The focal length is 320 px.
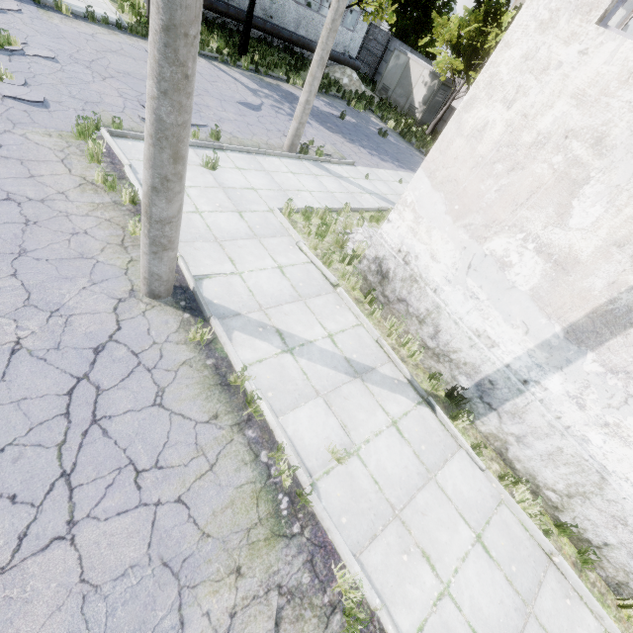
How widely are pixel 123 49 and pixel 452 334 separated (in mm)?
15000

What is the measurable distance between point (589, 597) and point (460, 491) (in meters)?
2.27

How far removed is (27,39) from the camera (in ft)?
30.3

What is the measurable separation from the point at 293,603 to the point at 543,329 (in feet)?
16.8

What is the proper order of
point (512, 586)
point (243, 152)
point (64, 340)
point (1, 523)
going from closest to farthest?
point (1, 523), point (64, 340), point (512, 586), point (243, 152)

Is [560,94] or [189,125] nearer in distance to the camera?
[189,125]

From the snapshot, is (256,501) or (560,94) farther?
(560,94)

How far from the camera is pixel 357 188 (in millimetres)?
11938

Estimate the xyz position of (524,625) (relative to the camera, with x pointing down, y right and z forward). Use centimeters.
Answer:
(417, 281, 427)

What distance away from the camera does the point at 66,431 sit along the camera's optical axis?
12.0 ft

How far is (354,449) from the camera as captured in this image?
4945 mm

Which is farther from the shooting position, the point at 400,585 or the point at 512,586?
the point at 512,586

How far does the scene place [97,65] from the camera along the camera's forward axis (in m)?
9.92

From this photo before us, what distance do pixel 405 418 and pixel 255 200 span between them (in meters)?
6.56

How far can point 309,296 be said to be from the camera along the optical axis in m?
6.86

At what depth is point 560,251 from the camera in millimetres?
4660

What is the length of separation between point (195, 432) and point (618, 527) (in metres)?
6.53

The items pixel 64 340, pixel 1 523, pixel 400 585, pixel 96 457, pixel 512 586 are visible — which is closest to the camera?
pixel 1 523

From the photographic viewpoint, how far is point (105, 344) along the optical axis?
4.46 metres

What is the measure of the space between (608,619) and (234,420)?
20.4ft

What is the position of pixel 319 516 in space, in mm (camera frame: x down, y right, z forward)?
(2563, 44, 4051)

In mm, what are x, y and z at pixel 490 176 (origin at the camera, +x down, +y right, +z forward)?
(-2264, 2809, 5121)

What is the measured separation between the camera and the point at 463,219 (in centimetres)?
557
